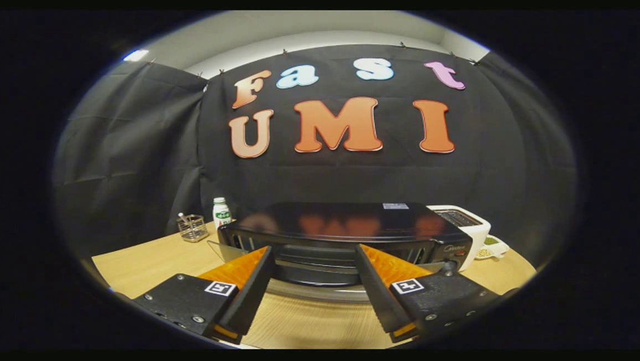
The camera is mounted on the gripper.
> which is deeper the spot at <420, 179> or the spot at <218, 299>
the spot at <420, 179>
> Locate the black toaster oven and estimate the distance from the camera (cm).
<342, 221>, 29.7cm
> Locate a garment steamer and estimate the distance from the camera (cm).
I'd need a view that shows the garment steamer, and this one doesn't.
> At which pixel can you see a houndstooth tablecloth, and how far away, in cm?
I can't find the houndstooth tablecloth in this picture.
